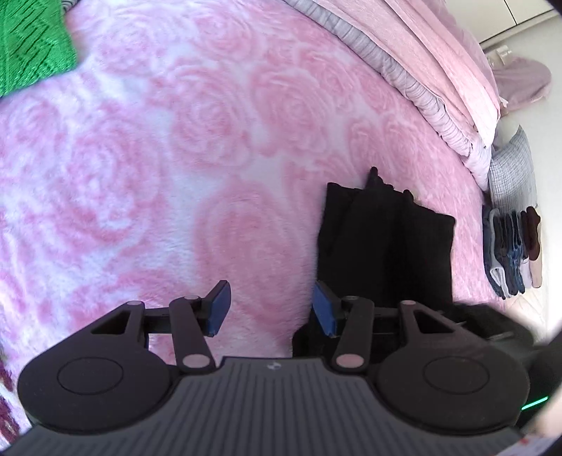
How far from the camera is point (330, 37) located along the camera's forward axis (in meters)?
0.411

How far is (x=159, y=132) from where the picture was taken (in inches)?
7.62

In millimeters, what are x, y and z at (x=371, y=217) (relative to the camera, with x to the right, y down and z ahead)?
(117, -12, 300)

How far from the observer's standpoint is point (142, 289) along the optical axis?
0.160 metres

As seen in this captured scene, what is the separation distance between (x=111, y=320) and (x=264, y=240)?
0.166 meters

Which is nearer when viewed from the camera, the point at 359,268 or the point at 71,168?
the point at 71,168

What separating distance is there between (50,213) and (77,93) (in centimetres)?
10.4

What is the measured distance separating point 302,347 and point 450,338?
17.1cm

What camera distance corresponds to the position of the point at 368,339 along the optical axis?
0.071m

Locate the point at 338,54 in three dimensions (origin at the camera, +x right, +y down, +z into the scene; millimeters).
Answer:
(122, -327, 408)

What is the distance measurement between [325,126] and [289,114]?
0.198 ft

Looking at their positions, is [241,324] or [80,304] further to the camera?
[241,324]

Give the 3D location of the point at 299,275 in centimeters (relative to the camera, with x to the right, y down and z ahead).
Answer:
(2.4, 4.5, 24.6)

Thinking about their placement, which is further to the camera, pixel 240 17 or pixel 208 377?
pixel 240 17

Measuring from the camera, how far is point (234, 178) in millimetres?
233

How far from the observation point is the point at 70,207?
14.0cm

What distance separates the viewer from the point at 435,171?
0.536 m

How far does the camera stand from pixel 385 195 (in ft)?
1.080

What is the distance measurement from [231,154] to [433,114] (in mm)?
584

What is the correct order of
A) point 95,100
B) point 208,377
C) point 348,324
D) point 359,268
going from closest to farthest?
point 208,377 → point 348,324 → point 95,100 → point 359,268

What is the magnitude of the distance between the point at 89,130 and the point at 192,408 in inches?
7.96

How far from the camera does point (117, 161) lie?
0.167 metres

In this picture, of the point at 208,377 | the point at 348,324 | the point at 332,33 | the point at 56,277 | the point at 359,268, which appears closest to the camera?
the point at 208,377
